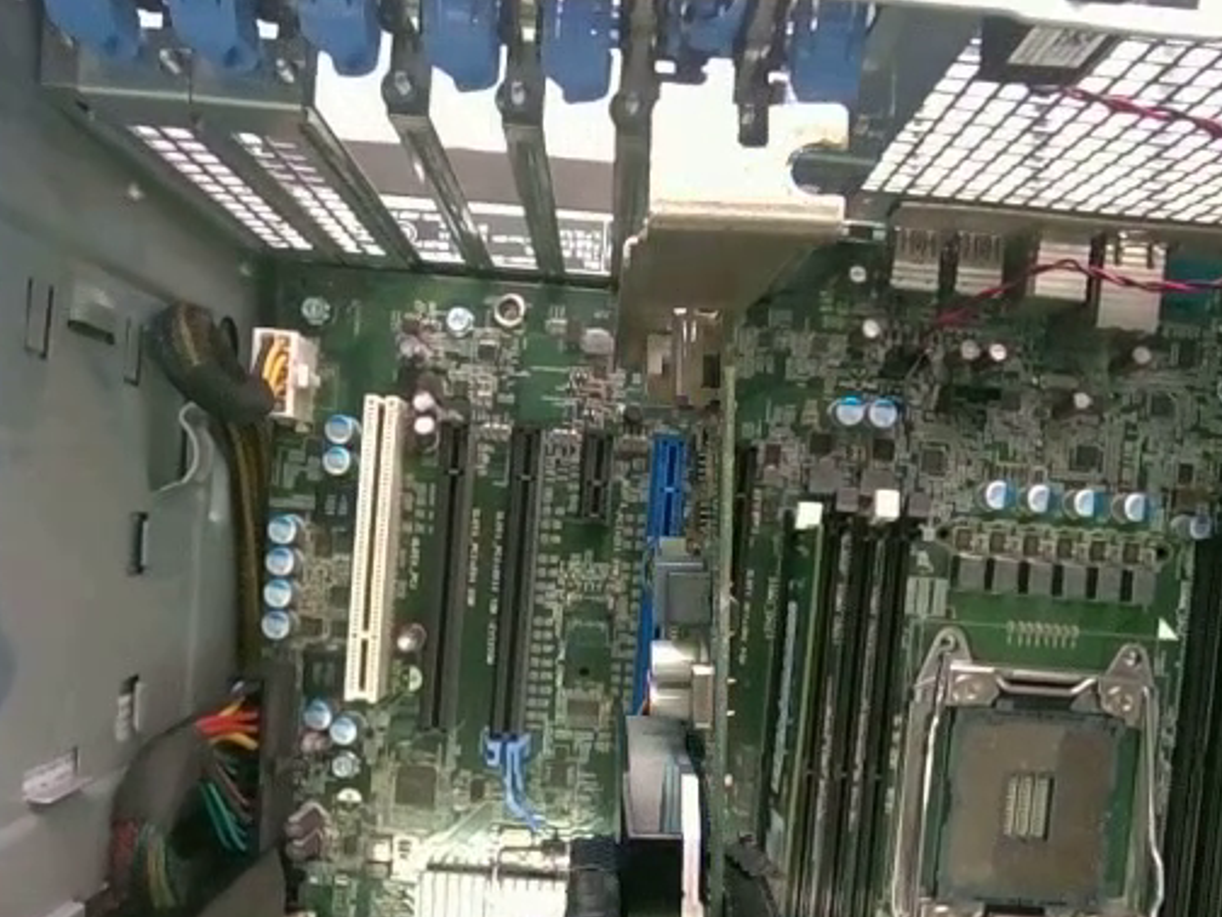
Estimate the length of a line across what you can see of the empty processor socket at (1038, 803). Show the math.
Real size ≈ 7.8 cm
Endpoints: (895, 794), (1149, 810)
Apparent size = √((1149 − 895)² + (810 − 794)²) = 255 px
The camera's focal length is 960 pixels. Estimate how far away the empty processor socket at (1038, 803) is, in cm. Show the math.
Distance = focal length × real size / apparent size = 960 × 7.8 / 255 = 29.4 cm
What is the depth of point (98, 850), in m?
0.211
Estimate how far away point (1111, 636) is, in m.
0.284
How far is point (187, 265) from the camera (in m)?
0.231
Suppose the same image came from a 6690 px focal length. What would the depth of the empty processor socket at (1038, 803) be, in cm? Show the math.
Distance = focal length × real size / apparent size = 6690 × 7.8 / 255 = 204.6 cm
